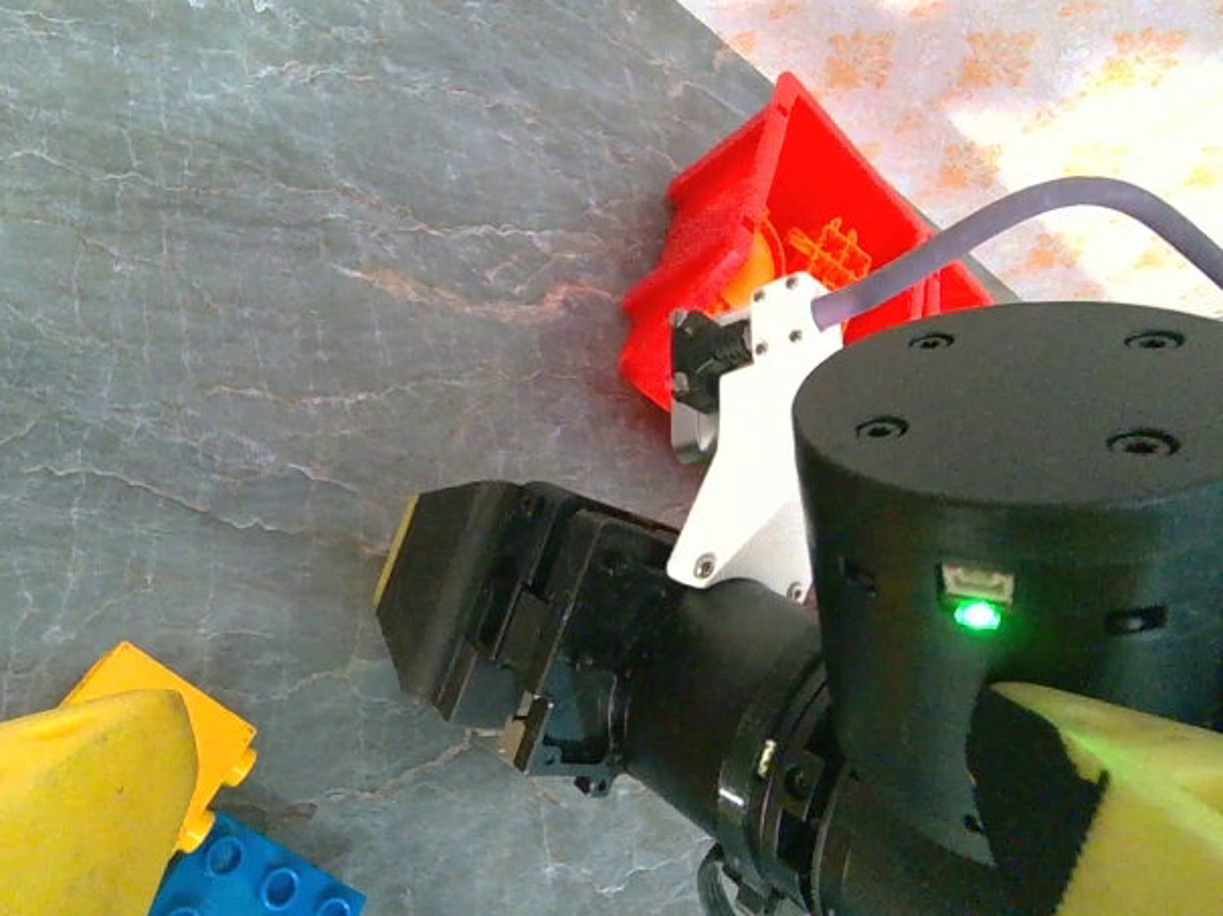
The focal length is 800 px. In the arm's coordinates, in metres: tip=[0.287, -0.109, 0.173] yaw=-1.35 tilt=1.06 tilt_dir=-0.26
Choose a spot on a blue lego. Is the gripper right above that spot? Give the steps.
Blue lego: pixel (237, 874)
Going straight down, the gripper lands at: (232, 766)
Gap right in the image ≈ 0.008 m
Gap up in the image ≈ -0.023 m
Image right, in the arm's axes = (cos(yaw), sin(yaw)) = (cos(-1.35), sin(-1.35)) = (0.219, -0.976)
Image up, in the arm's axes = (-sin(yaw), cos(yaw)) = (0.976, 0.219)
Move = gap right * image right + gap up * image up = 0.008 * (0.219, -0.976) + (-0.023) * (0.976, 0.219) = (-0.021, -0.013) m
Goal = tip + move = (0.287, -0.109) + (-0.021, -0.013) = (0.266, -0.122) m
Distance to move = sqrt((-0.021)^2 + (-0.013)^2) = 0.025 m
Lined up (within 0.02 m)? 0.025 >= 0.02, so no
